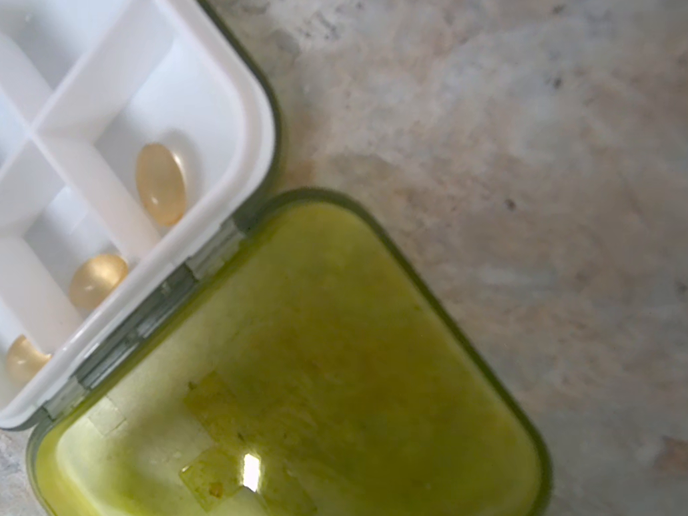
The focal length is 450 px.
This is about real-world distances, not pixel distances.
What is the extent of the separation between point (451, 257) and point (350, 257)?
0.018 meters

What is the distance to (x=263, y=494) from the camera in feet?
0.324

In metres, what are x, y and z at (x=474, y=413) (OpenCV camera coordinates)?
(0.024, 0.029, 0.095)

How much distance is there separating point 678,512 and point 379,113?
86 millimetres

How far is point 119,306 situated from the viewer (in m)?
0.088

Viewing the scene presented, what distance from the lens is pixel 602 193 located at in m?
0.092

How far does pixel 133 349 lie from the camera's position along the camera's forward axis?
9.8 cm

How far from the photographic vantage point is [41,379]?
0.087 meters

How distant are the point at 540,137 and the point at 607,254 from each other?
22 mm

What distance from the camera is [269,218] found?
0.309ft

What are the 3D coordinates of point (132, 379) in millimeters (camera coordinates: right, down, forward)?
(-51, 27, 99)

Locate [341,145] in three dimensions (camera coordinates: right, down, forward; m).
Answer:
(-0.002, -0.020, 0.093)

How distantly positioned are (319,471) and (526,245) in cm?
5.8

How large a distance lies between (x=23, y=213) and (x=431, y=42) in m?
0.092

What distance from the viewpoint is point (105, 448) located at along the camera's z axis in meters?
0.101

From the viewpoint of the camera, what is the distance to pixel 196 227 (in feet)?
0.277

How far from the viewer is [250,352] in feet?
0.317

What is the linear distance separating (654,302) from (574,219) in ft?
0.060
